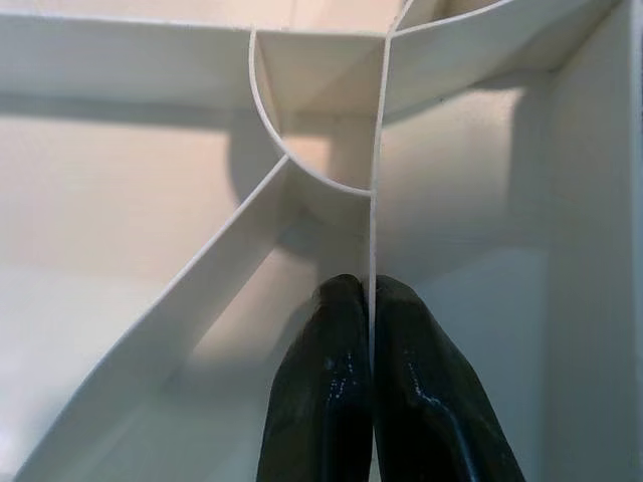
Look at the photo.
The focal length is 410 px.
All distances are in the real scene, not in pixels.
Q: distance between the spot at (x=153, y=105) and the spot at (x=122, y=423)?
100mm
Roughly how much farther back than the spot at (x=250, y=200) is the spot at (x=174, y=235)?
28mm
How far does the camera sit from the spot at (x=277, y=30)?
101mm
